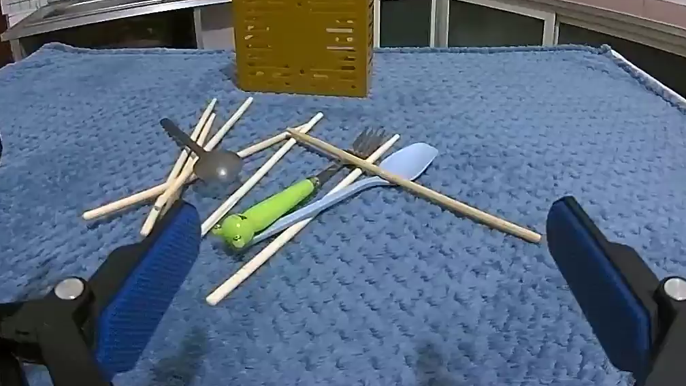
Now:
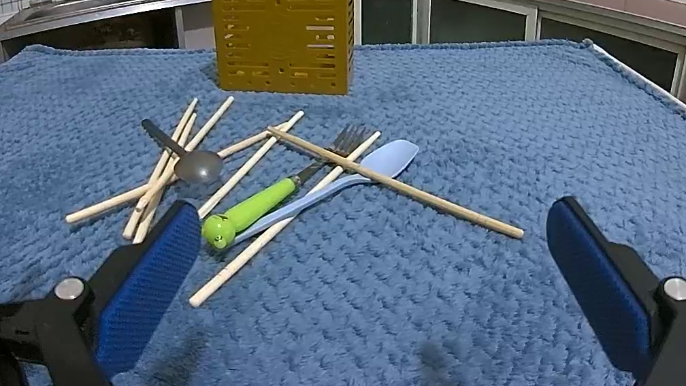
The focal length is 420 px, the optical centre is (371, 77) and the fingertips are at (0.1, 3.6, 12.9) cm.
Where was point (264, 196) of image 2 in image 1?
[283, 197]
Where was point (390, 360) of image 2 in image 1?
[406, 362]
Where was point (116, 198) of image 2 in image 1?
[134, 196]
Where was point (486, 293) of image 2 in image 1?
[502, 297]
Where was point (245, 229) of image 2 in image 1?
[263, 229]
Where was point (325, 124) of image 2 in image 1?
[345, 127]
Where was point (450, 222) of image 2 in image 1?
[469, 226]
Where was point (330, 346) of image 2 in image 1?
[347, 347]
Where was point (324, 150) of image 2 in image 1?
[343, 151]
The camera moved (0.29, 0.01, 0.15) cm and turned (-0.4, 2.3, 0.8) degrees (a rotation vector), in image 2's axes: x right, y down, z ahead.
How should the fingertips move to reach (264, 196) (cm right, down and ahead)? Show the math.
Same point in image 1: (283, 197)
Lens distortion: small
Without the rotation = (283, 197) rotated by (0.4, -2.3, -0.8) degrees = (267, 196)
Parallax in x = 267 - 264 = 3 px, too small to triangulate
Depth by eye ≈ 25.6 cm
Right of the camera ≈ -6.9 cm
Down from the camera ≈ 7.6 cm
From the fingertips = (right, down, depth) - fingertips = (-6.9, 7.6, 25.6) - (0.1, 3.6, 12.9) = (-7.0, 4.0, 12.7) cm
Between the fingers? no
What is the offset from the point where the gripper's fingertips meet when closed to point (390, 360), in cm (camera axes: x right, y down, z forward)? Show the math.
Same point in image 1: (406, 362)
Lens distortion: too large to triangulate
Depth by eye ≈ 16.2 cm
Right of the camera ≈ 0.8 cm
Down from the camera ≈ 13.1 cm
From the fingertips = (right, down, depth) - fingertips = (0.8, 13.1, 16.2) - (0.1, 3.6, 12.9) = (0.7, 9.5, 3.3) cm
Between the fingers? no
